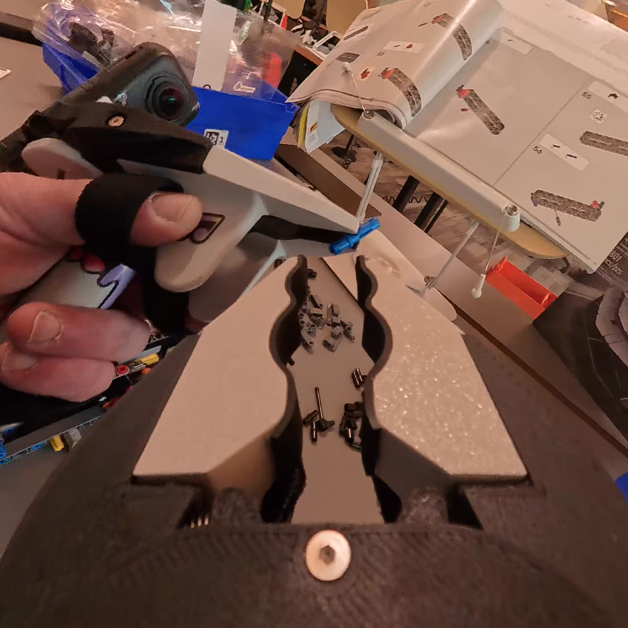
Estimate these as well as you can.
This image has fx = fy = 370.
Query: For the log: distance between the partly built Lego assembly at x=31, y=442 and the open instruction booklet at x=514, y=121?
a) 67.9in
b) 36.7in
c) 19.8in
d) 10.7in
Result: c) 19.8in
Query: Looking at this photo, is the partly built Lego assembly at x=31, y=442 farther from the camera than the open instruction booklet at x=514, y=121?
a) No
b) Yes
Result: a) No
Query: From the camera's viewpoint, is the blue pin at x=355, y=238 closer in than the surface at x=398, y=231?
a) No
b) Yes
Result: b) Yes
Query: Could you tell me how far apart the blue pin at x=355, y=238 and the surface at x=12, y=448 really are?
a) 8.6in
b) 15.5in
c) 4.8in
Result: a) 8.6in
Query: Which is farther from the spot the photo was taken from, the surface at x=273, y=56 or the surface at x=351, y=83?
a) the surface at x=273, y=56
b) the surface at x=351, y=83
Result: a) the surface at x=273, y=56
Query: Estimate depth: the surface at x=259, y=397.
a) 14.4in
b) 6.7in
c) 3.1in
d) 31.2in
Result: c) 3.1in
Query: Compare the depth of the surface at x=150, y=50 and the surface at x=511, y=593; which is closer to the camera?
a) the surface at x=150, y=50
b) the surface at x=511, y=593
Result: b) the surface at x=511, y=593
